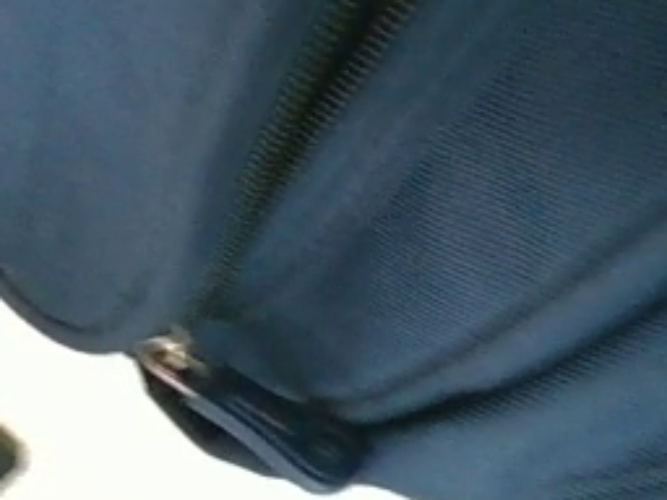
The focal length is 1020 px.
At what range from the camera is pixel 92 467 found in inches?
13.63

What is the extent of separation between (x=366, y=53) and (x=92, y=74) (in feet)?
0.146

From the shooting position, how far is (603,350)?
13.9 centimetres

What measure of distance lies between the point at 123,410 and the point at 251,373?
16.8 centimetres

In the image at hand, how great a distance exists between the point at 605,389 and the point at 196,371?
6.8 cm

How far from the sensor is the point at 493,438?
0.156m

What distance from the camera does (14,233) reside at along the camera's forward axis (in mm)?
178

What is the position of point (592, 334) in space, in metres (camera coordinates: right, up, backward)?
(0.035, -0.011, -0.137)

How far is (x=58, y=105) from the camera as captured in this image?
0.508 feet

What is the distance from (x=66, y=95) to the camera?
0.500ft

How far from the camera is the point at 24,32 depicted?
154 millimetres

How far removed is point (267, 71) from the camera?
125 millimetres

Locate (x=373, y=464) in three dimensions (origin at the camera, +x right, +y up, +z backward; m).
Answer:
(0.007, -0.036, -0.171)

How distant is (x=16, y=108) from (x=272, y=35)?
6.0cm

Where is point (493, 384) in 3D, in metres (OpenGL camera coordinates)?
(0.024, -0.020, -0.151)

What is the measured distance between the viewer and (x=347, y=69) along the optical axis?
12.5cm
